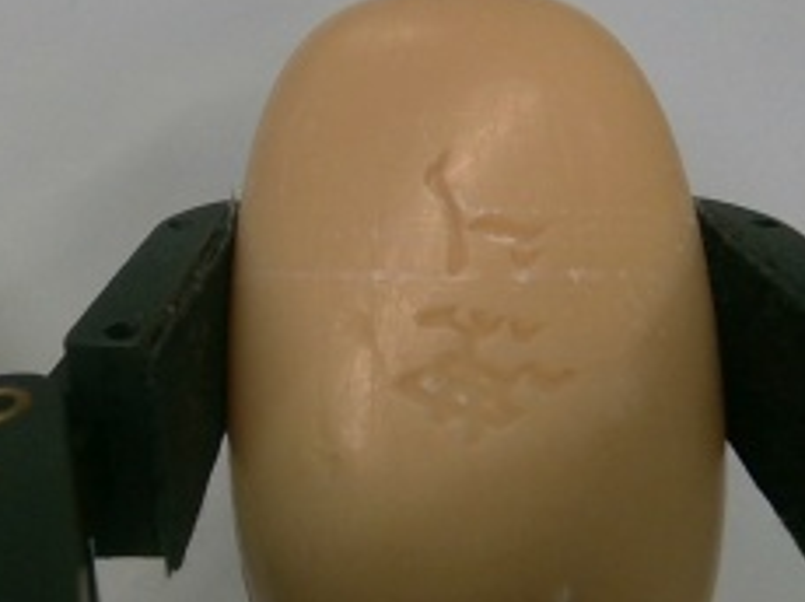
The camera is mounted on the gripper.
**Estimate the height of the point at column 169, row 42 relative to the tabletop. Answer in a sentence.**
It's 0.000 meters up.

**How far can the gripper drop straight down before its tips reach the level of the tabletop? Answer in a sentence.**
I'd estimate 0.058 meters.

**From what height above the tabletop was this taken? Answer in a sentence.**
The camera is at 0.165 meters.

